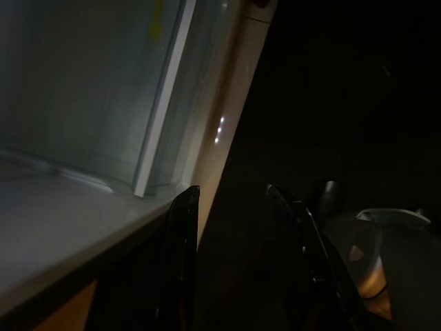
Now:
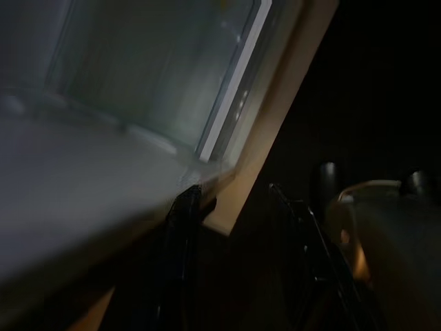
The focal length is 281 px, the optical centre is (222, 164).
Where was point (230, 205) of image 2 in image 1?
hidden
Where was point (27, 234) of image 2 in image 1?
on the gripper
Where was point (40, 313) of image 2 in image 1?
on the gripper
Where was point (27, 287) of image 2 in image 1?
on the gripper
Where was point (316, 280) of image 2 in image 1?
on the gripper
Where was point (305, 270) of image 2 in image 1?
on the gripper
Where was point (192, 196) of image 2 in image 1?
on the gripper
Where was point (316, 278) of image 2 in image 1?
on the gripper
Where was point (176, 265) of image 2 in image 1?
on the gripper
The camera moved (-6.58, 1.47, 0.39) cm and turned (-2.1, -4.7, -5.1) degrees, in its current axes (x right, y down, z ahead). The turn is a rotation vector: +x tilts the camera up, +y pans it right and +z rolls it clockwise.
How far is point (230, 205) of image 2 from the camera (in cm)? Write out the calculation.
Same point in image 1: hidden, so can't triangulate
Depth ≈ 67.7 cm
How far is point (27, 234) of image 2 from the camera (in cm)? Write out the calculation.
Same point in image 1: it moves with the camera, so can't triangulate
Depth ≈ 7.7 cm
